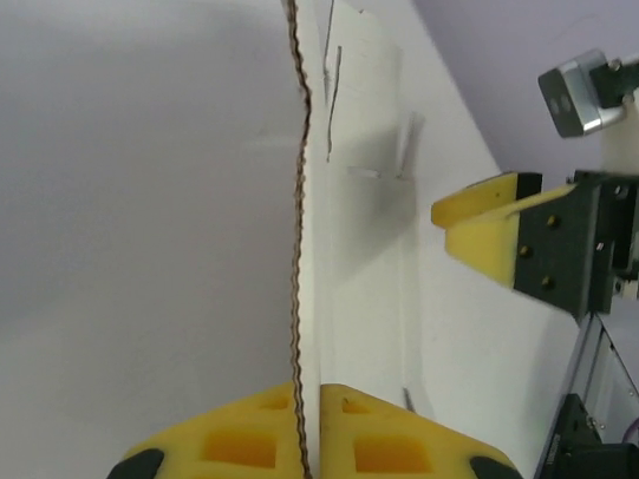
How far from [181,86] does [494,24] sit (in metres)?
0.518

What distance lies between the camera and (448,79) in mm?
607

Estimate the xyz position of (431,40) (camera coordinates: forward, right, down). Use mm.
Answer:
(613, 150, -266)

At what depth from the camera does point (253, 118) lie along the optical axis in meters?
0.324

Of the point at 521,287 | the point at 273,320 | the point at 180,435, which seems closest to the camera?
the point at 180,435

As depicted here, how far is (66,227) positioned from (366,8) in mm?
424

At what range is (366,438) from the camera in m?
0.070

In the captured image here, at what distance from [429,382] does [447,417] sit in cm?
3.1

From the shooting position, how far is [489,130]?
2.270ft

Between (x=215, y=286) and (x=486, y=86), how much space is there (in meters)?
0.569

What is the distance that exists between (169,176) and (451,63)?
0.556m

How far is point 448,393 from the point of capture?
374 mm

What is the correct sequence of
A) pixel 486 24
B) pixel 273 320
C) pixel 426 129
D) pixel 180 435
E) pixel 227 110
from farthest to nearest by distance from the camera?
pixel 486 24 → pixel 426 129 → pixel 227 110 → pixel 273 320 → pixel 180 435

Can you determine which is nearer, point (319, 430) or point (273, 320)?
point (319, 430)

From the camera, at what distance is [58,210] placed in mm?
212

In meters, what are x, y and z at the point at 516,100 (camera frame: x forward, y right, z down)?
(0.656, 0.281, -0.198)

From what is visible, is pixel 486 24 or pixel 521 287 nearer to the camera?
pixel 521 287

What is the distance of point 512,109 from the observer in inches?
26.17

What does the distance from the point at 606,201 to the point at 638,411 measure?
2.152ft

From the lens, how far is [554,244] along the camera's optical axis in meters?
0.185

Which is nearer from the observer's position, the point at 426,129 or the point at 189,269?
the point at 189,269

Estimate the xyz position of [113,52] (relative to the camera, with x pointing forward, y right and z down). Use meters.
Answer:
(0.261, -0.118, -0.107)

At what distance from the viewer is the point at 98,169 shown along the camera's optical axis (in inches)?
9.14
